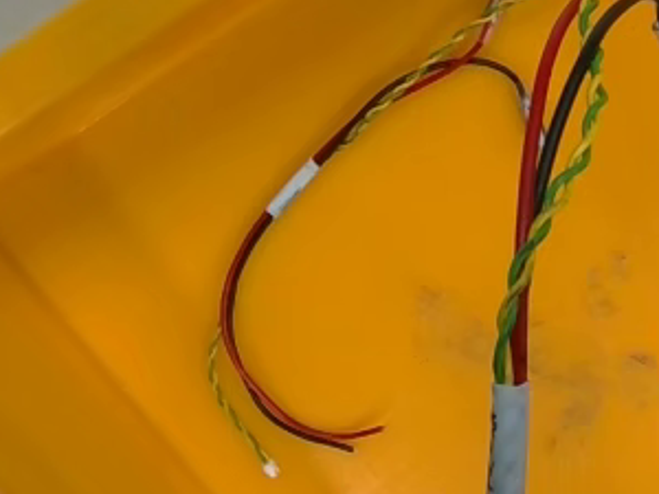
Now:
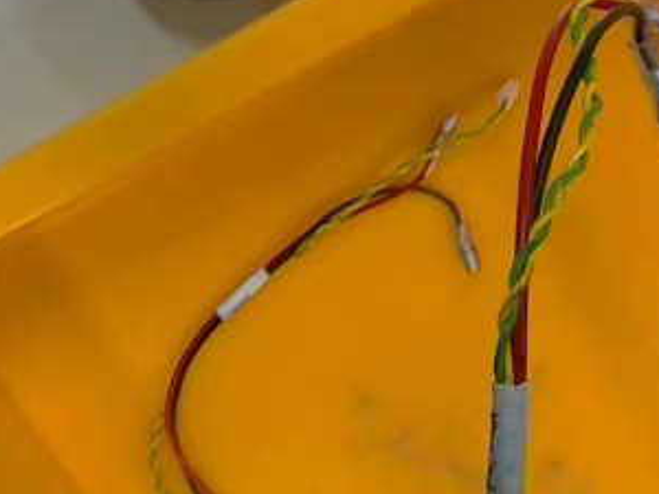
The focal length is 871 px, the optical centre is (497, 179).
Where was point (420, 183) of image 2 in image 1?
[477, 53]
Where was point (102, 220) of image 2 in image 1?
[135, 116]
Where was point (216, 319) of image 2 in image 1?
[267, 217]
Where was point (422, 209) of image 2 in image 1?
[482, 82]
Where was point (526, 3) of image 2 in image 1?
out of view
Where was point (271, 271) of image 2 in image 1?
[320, 161]
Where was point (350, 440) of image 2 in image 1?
[418, 341]
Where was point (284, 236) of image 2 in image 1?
[331, 122]
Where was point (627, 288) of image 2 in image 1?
out of view
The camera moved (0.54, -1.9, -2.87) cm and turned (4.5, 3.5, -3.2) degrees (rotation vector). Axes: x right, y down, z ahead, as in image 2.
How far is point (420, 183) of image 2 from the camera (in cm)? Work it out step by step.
In image 1: (477, 53)
Lens distortion: small
Without the rotation = (477, 53) rotated by (-4.5, -3.5, 3.2) degrees = (429, 120)
Parallax in y = 120 - 183 = -63 px
Pixels from centre = 120 - 179 = -59 px
Depth = (focal length · move down - pixels from centre · move ahead) / parallax = (871 · (-1.9) - (-59) · (-2.87)) / (-63) = (-1654.9 - 169.33) / (-63) = -1824.23 / (-63) = 29.0 cm
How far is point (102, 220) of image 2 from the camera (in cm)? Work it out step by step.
In image 1: (135, 116)
Lens distortion: small
Without the rotation = (135, 116) rotated by (-4.5, -3.5, 3.2) degrees = (75, 162)
Parallax in y = 162 - 220 = -58 px
Pixels from centre = 162 - 179 = -17 px
Depth = (focal length · move down - pixels from centre · move ahead) / parallax = (871 · (-1.9) - (-17) · (-2.87)) / (-58) = (-1654.9 - 48.79) / (-58) = -1703.69 / (-58) = 29.4 cm
